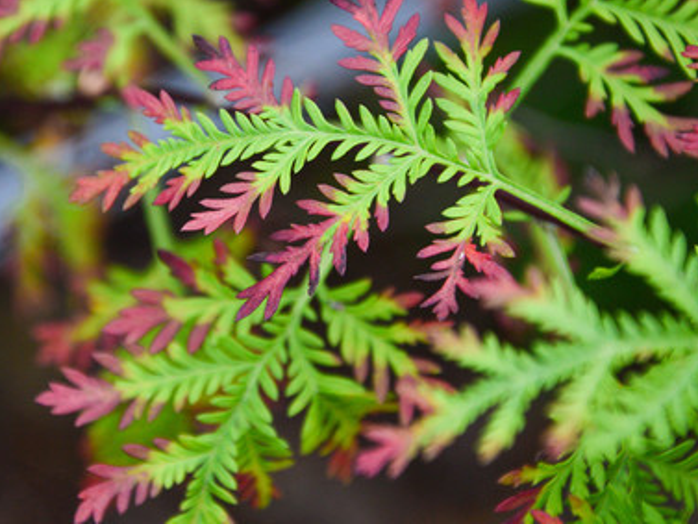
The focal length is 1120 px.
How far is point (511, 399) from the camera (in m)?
0.182
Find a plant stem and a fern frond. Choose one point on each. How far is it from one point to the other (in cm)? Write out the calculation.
Plant stem: at (548, 210), depth ~ 19.7 cm
Fern frond: at (341, 136), depth ~ 19.6 cm
Difference in the image plane ~ 3.9 cm
Depth difference = 19.7 - 19.6 = 0.1 cm
Total distance = sqrt(difference in the image plane**2 + depth difference**2) = sqrt(3.9**2 + 0.1**2) = 3.9 cm
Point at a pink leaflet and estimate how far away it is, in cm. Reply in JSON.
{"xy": [373, 30], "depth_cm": 19.5}
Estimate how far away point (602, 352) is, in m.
0.179
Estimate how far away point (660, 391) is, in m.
0.176
